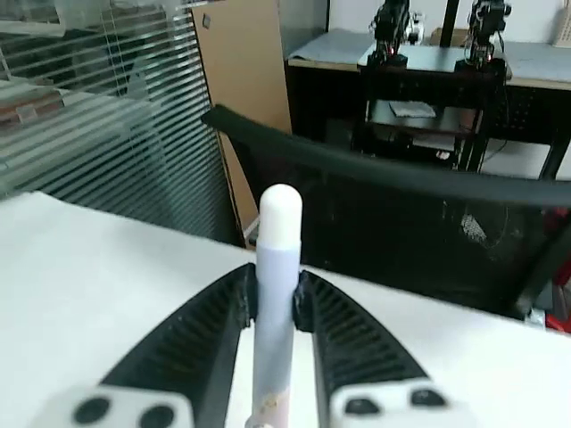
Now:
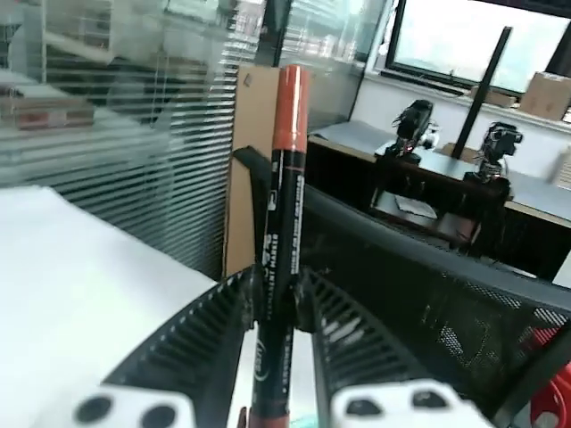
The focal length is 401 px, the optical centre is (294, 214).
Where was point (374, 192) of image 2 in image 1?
[366, 105]
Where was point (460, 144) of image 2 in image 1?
[448, 27]
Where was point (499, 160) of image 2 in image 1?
[489, 39]
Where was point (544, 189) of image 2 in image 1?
[545, 56]
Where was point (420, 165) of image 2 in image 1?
[408, 66]
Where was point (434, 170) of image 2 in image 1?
[423, 68]
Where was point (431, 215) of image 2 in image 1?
[430, 114]
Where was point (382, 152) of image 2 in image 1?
[364, 62]
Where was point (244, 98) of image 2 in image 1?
[208, 40]
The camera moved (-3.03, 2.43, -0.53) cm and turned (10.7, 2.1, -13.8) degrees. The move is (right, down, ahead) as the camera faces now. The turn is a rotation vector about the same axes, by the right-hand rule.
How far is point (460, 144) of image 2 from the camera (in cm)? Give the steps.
Same point in image 1: (448, 27)
Lens distortion: small
With the camera's turn undone = (448, 27) rotated by (-10.7, -2.1, 13.8) degrees = (452, 149)
Shift in x = 452 - 460 = -8 px, too small to triangulate
Depth ≈ 140.4 cm
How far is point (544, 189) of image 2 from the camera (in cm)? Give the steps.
Same point in image 1: (545, 56)
Lens distortion: small
With the camera's turn undone = (545, 56) rotated by (-10.7, -2.1, 13.8) degrees = (535, 197)
Shift in x = 535 - 544 = -9 px, too small to triangulate
Depth ≈ 158.1 cm
